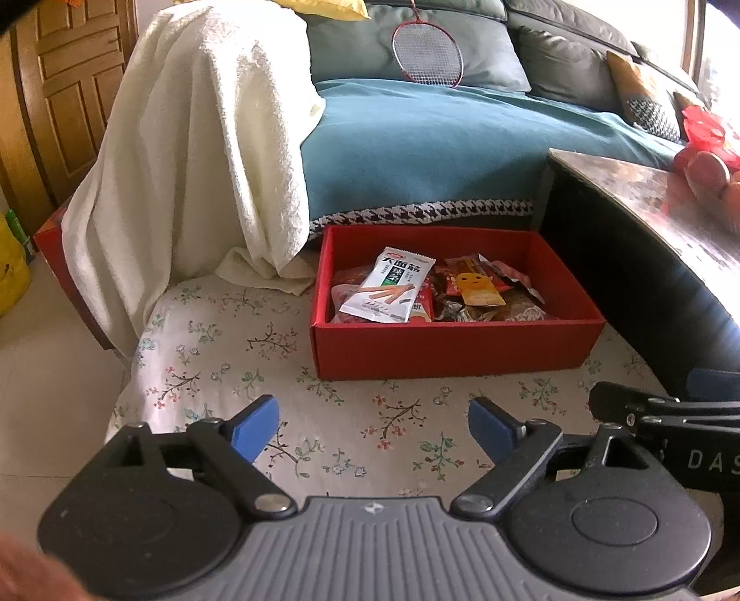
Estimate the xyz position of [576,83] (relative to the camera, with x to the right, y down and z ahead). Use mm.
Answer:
(733, -841, 841)

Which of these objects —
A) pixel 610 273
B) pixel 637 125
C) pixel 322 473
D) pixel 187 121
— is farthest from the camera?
pixel 637 125

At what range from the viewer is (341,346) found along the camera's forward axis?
28.2 centimetres

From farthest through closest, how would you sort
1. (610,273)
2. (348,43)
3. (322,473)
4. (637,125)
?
1. (637,125)
2. (348,43)
3. (610,273)
4. (322,473)

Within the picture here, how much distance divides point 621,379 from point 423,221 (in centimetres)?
30.0

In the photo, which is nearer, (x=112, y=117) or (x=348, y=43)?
(x=112, y=117)

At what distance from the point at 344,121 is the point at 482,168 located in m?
0.196

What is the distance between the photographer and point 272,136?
30.1 centimetres

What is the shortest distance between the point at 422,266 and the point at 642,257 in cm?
26.3

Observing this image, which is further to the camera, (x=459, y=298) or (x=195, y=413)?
(x=459, y=298)

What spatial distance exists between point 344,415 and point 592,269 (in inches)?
14.42

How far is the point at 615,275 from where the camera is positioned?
0.349m

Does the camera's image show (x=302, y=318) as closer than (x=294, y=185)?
No

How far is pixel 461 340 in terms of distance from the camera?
0.283 metres

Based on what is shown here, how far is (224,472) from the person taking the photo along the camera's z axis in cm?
6.9

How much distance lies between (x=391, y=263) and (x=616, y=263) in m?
0.282

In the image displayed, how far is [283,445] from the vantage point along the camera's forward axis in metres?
0.265

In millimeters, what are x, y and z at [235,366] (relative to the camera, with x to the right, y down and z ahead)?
(-134, 46, 319)

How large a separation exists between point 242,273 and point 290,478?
0.270 m

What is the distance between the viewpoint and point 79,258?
319 millimetres

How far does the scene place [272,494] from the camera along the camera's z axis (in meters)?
0.062

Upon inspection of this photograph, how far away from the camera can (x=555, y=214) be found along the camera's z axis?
0.439 m

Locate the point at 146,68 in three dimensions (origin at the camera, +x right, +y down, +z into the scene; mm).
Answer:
(-259, -291, 250)
